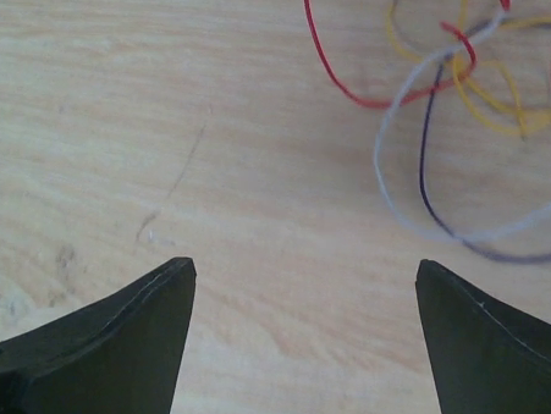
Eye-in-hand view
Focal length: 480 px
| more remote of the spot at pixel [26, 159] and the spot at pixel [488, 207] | spot at pixel [26, 159] |
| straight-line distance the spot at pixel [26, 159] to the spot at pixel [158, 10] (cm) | 10 |
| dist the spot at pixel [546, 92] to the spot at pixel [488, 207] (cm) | 6 |
